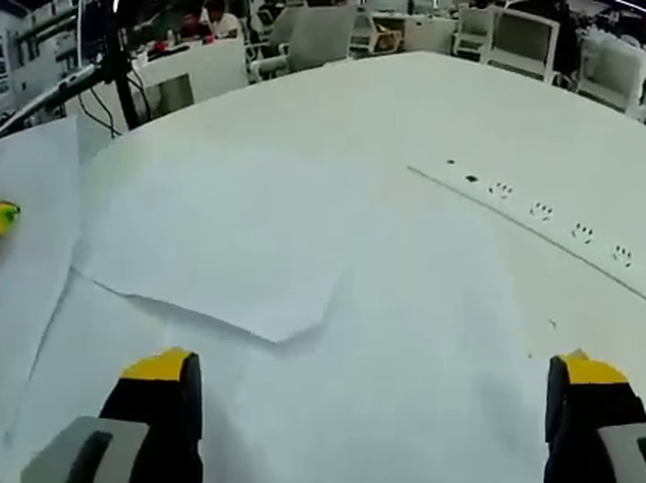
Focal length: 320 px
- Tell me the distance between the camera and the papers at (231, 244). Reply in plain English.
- 0.230 m or so.
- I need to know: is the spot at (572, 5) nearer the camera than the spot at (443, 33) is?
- nope
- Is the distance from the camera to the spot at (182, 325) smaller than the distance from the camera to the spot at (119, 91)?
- yep
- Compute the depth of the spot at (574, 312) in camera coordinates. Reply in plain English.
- The depth is 0.148 m.
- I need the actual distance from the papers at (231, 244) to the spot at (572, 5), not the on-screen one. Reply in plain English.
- It's about 7.506 m.
